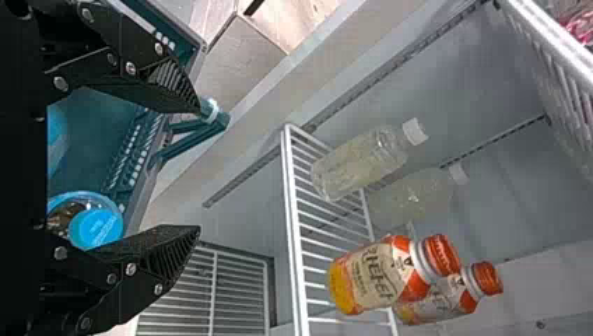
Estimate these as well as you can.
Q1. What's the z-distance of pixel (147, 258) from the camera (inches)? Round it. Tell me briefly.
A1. Pixel (147, 258) lies at roughly 5 in from the camera.

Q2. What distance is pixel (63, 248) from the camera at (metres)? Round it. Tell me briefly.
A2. Pixel (63, 248) lies at roughly 0.10 m from the camera.

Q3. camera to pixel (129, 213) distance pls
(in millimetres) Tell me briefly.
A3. The estimated depth of pixel (129, 213) from the camera is 305 mm.

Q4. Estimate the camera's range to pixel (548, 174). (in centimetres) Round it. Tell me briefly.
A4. Pixel (548, 174) sits 48 cm from the camera.

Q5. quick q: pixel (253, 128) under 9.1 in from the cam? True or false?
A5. false

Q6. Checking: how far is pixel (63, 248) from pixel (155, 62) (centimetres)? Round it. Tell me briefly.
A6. The segment joining pixel (63, 248) and pixel (155, 62) has a length of 9 cm.

